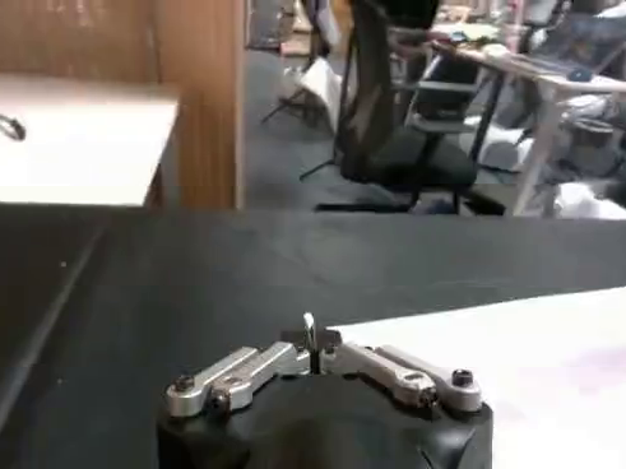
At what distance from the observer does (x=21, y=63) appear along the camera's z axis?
1.008m

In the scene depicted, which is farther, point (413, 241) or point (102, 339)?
point (413, 241)

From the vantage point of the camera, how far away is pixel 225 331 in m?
0.346

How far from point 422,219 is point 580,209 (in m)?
1.884

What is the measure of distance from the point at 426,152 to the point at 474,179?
0.977 ft

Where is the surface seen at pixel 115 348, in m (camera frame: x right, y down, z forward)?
(-0.155, 0.089, 0.320)

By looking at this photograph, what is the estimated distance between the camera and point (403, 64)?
2.181m

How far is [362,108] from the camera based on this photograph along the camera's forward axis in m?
1.669

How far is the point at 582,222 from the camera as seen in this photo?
56.7 cm

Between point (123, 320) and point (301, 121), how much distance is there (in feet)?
10.491

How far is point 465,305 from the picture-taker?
40.7 centimetres

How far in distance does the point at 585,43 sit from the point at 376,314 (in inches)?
71.97

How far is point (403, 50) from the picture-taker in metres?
2.139

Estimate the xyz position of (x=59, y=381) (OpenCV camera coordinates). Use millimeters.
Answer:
(-182, 106, 290)

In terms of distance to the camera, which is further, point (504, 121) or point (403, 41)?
point (504, 121)

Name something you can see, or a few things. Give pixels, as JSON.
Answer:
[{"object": "shirt", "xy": [574, 368]}]

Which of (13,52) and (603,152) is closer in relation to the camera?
(13,52)

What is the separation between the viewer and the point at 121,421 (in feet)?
0.891
